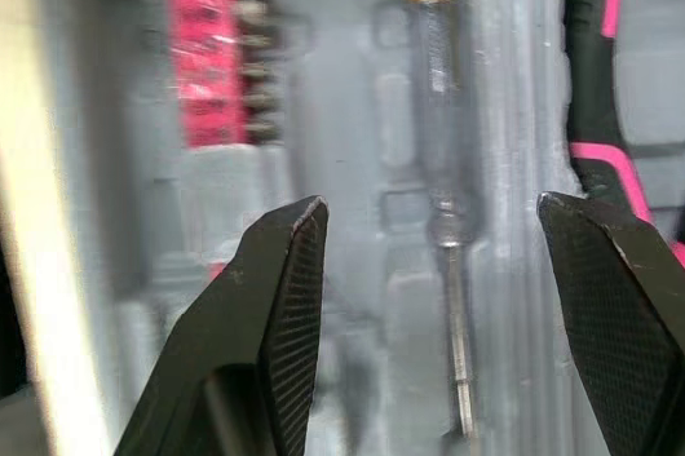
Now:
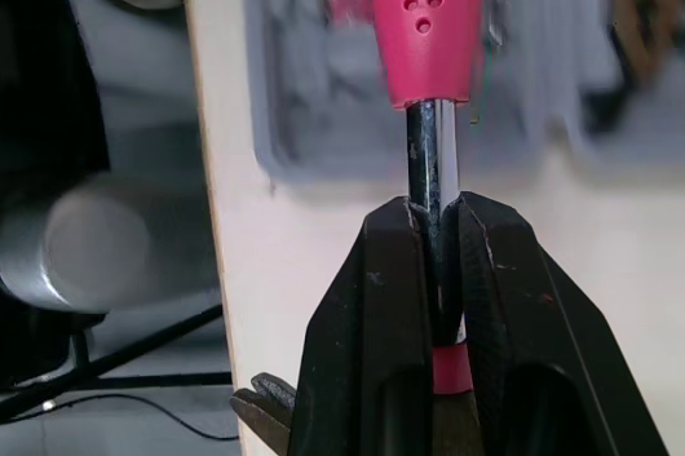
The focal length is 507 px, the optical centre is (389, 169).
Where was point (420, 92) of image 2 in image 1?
moved
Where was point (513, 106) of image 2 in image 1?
out of view
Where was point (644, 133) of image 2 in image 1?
out of view
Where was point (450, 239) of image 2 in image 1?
on the gripper
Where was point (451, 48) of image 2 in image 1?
moved
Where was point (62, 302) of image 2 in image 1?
out of view
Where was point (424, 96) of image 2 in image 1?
moved
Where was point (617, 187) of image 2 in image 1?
out of view
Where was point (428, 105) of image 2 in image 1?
moved
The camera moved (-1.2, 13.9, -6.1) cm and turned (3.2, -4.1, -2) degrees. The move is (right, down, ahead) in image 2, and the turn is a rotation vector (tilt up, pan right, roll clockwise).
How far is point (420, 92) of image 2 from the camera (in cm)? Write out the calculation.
Same point in image 1: it moved, so can't triangulate
Depth by eye ~ 9.6 cm
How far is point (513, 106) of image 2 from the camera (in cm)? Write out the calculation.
Same point in image 1: out of view, so can't triangulate
Depth by eye ~ 20.0 cm
